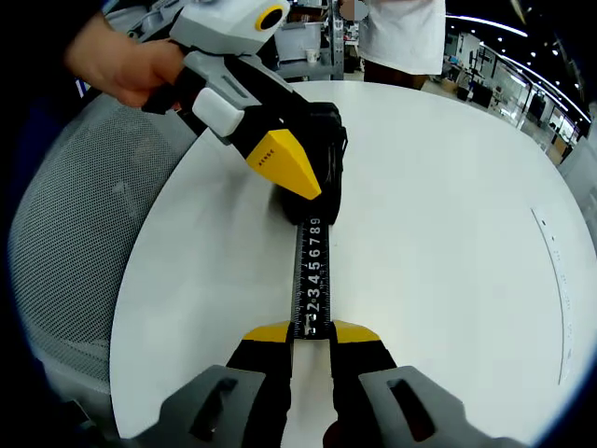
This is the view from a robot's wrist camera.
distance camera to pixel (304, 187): 12 centimeters.
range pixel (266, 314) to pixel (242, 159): 19 centimeters.
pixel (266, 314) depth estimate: 14 centimeters.
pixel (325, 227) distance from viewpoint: 16 centimeters.
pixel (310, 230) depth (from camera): 16 centimeters.
